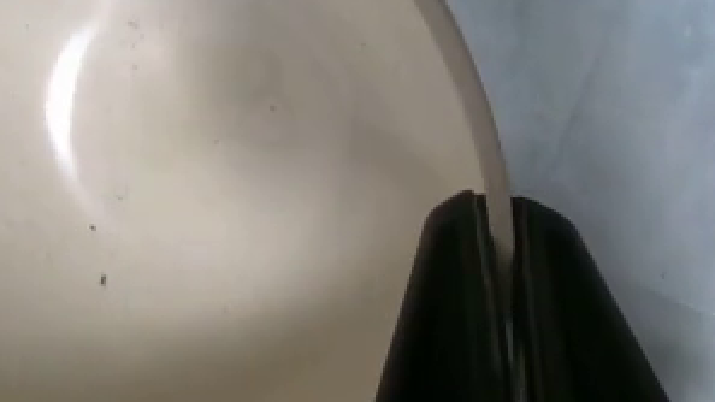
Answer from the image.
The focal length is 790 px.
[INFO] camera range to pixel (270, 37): 18 centimeters.
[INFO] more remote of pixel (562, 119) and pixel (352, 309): Pixel (562, 119).
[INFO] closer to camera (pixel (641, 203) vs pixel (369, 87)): Pixel (369, 87).
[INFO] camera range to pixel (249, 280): 19 centimeters.
